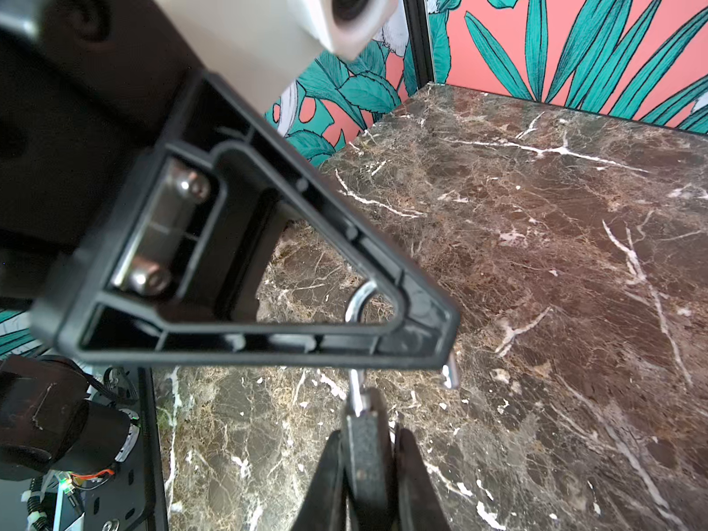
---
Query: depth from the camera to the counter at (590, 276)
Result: The distance from the camera to the counter at (590, 276) is 28.9 centimeters.
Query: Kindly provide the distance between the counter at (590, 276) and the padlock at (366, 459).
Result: Measured point to point, the counter at (590, 276) and the padlock at (366, 459) are 32.4 centimeters apart.
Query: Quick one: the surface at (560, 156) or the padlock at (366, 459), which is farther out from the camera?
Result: Out of the padlock at (366, 459) and the surface at (560, 156), the one further from the camera is the surface at (560, 156).
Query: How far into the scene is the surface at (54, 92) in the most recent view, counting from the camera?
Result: The surface at (54, 92) in the most recent view sits 5.6 centimeters from the camera.
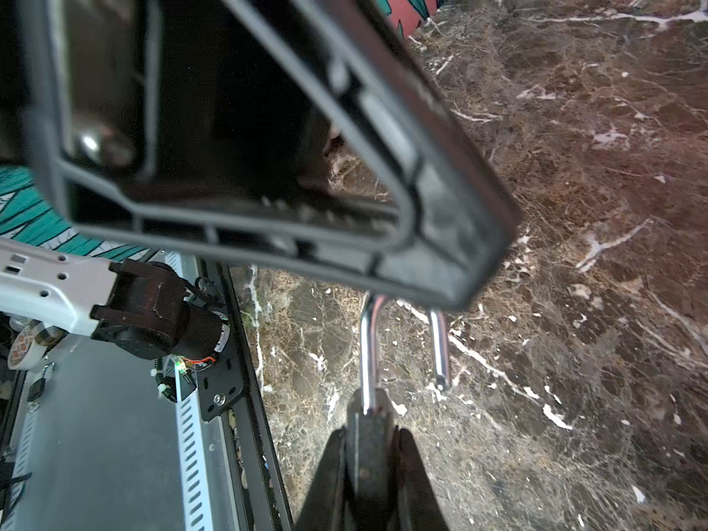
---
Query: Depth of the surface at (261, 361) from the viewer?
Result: The z-distance from the camera to the surface at (261, 361) is 38.1 centimeters.
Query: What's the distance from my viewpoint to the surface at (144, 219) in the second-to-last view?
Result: The surface at (144, 219) in the second-to-last view is at a depth of 6.4 centimeters.
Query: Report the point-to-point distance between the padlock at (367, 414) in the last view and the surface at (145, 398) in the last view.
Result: The straight-line distance between the padlock at (367, 414) in the last view and the surface at (145, 398) in the last view is 52.1 centimeters.
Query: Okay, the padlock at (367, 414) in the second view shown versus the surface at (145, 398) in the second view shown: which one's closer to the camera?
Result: Measured from the camera, the closer of the padlock at (367, 414) in the second view shown and the surface at (145, 398) in the second view shown is the padlock at (367, 414) in the second view shown.
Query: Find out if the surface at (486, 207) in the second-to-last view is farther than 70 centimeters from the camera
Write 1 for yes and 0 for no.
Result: 0
